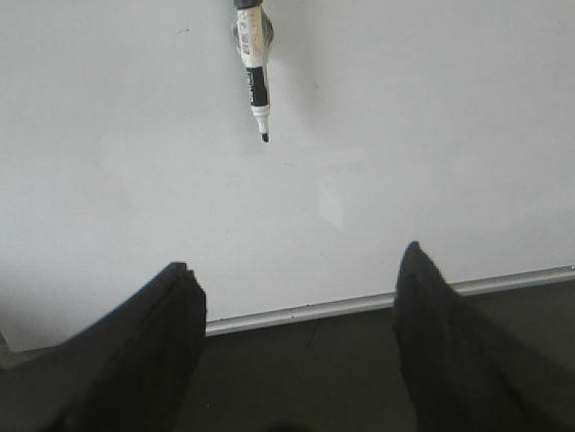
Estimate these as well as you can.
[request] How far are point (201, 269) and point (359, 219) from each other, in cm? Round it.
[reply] roughly 15 cm
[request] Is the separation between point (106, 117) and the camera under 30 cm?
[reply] no
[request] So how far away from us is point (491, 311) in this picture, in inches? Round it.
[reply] roughly 21 in
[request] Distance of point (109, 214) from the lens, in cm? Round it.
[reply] roughly 43 cm
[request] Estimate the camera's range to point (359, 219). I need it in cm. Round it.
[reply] roughly 45 cm
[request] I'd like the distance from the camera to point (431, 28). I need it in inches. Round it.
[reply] roughly 14 in
